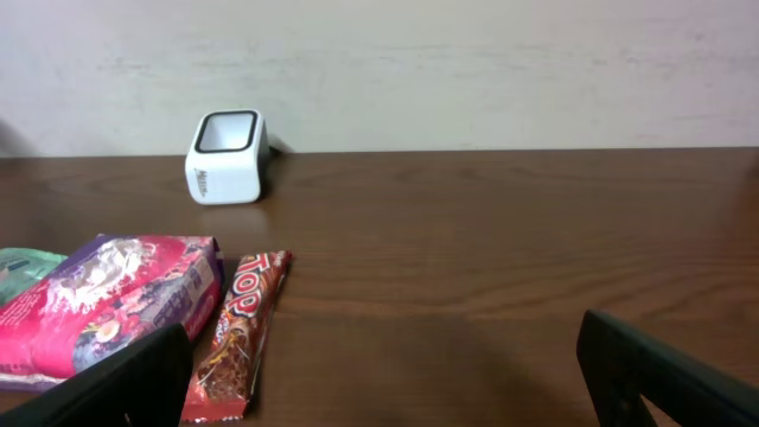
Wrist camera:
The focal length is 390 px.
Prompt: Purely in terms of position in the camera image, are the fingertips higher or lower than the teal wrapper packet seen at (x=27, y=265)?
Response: lower

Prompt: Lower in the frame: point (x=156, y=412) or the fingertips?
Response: point (x=156, y=412)

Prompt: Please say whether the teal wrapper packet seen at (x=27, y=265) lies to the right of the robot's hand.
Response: no

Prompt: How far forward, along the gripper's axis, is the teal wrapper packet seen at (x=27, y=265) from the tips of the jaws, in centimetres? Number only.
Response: 21.1

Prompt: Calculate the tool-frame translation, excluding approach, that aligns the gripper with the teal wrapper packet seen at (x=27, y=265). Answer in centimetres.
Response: left: 30.7; down: 11.0

